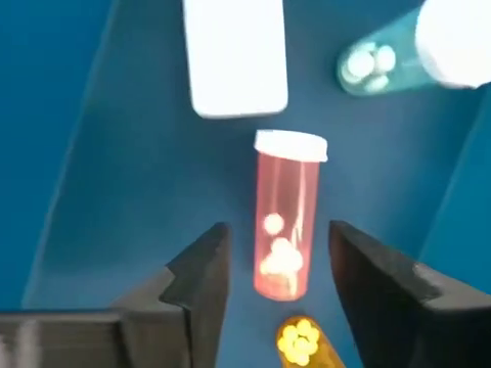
> Relative to my fingertips, how far to the side is the white bottle at pixel (234, 56)? (Unit: centimeters) Just the number. Use signs: + is right.
-2
> Looking at the image, is the amber bottle at pixel (302, 342) situated on the gripper's left or right?
right
> What is the depth gap between the gripper fingertips and the amber bottle at pixel (302, 342), along the approach direction only? (Unit: centimeters) Just the number.
2
> Tell me if the tool tip is pointed at the white cap at pixel (292, 145) with no more than 5 centimeters of miss.
yes
> Given the gripper's current pointing direction, how far ahead of the fingertips is the white bottle at pixel (234, 56)? (Unit: centimeters) Just the number.
3
